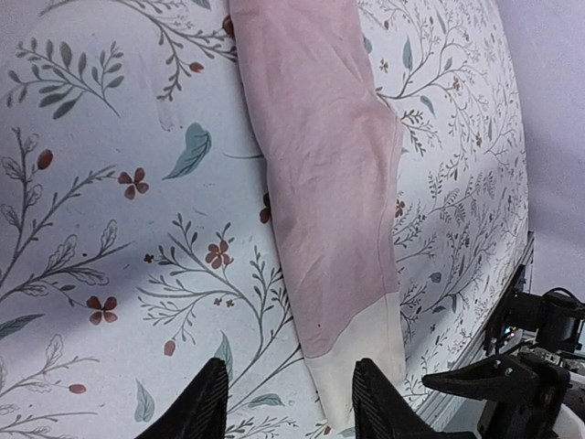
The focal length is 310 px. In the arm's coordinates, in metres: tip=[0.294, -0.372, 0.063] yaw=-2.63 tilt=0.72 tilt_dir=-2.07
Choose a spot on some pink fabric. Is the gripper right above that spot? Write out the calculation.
Pink fabric: at (330, 141)
Spot straight below the gripper: (218, 315)
Gap right in the image ≈ 0.057 m
Gap up in the image ≈ 0.084 m
Image right, in the arm's axes = (cos(yaw), sin(yaw)) = (cos(-2.63), sin(-2.63)) = (-0.872, -0.490)
Image up, in the arm's axes = (-sin(yaw), cos(yaw)) = (0.490, -0.872)
Move = gap right × image right + gap up × image up = 0.057 × (-0.872, -0.490) + 0.084 × (0.490, -0.872) = (-0.009, -0.101) m
Goal = tip + move = (0.294, -0.372) + (-0.009, -0.101) = (0.285, -0.473) m
Distance to move = √((-0.009)² + (-0.101)²) = 0.101 m
Lined up (within 0.02 m)? 0.101 ≥ 0.02, so no
